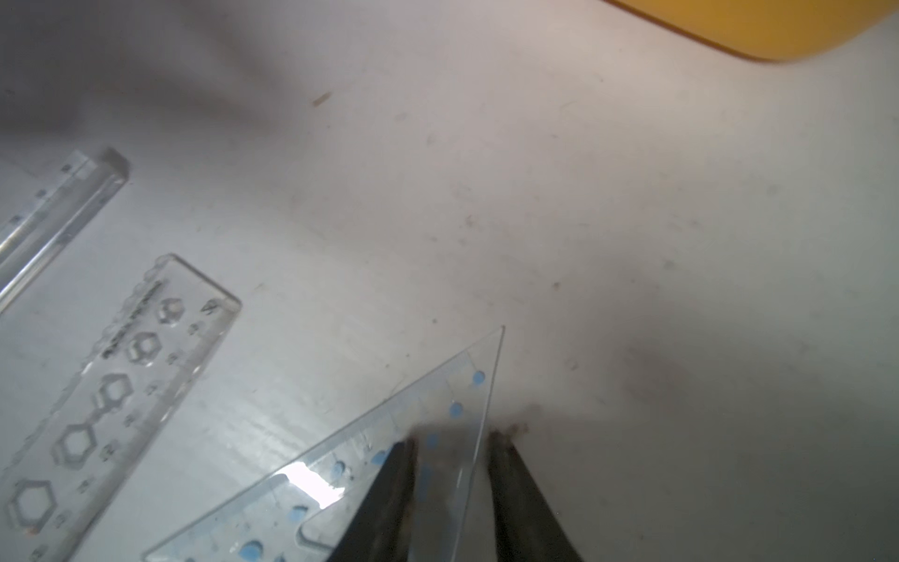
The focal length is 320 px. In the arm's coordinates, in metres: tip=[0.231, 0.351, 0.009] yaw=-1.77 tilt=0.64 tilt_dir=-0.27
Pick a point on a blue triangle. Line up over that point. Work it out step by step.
Blue triangle: at (413, 403)
Where the gripper would land: (451, 456)
Error right in the picture: about -0.011 m
Error up in the picture: about 0.015 m
Picture right, in the arm's axes = (cos(yaw), sin(yaw)) = (cos(-1.77), sin(-1.77)) = (-0.198, -0.980)
Picture up, in the arm's axes = (-sin(yaw), cos(yaw)) = (0.980, -0.198)
Move = error right * picture right + error up * picture up = -0.011 * (-0.198, -0.980) + 0.015 * (0.980, -0.198) = (0.017, 0.008) m
Goal = tip + move = (0.231, 0.351) + (0.017, 0.008) = (0.248, 0.359) m
Length of the move = sqrt(0.017^2 + 0.008^2) = 0.019 m
Already lined up (within 0.02 m)? 0.019 < 0.02, so yes
